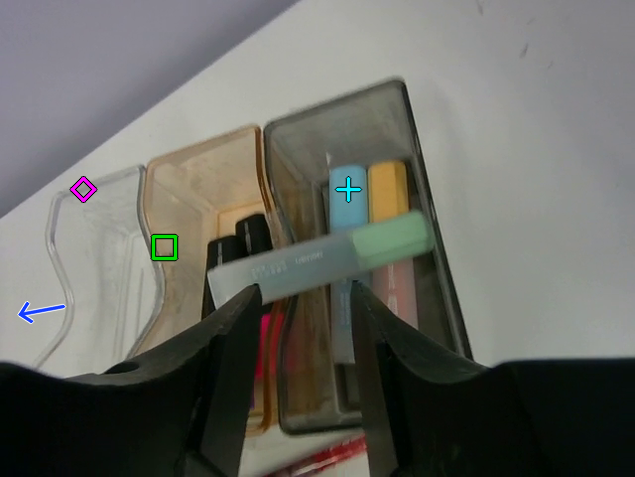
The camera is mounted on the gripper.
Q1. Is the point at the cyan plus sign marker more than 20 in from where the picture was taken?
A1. No.

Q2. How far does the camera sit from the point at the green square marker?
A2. Approx. 9.3 in.

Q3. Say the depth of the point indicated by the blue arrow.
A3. Approx. 13.0 in.

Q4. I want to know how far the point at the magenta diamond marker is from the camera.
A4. Approx. 10.0 in.

